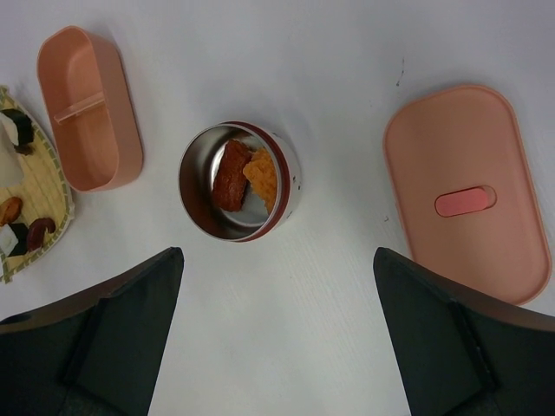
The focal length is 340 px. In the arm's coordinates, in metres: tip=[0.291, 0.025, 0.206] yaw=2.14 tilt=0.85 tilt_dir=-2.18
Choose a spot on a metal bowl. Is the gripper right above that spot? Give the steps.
Metal bowl: at (247, 224)
Where the gripper would land: (361, 212)
Error right in the image ≈ -0.119 m
Error up in the image ≈ -0.017 m
Image right, in the arm's axes = (cos(yaw), sin(yaw)) = (cos(2.14), sin(2.14)) = (-0.539, 0.842)
Image up, in the arm's axes = (-sin(yaw), cos(yaw)) = (-0.842, -0.539)
Move = error right × image right + error up × image up = -0.119 × (-0.539, 0.842) + (-0.017) × (-0.842, -0.539) = (0.078, -0.091) m
New position = tip + move = (0.291, 0.025) + (0.078, -0.091) = (0.369, -0.066) m
Distance to move = √(0.078² + (-0.091)²) = 0.120 m
Lined up (within 0.02 m)? 0.120 ≥ 0.02, so no
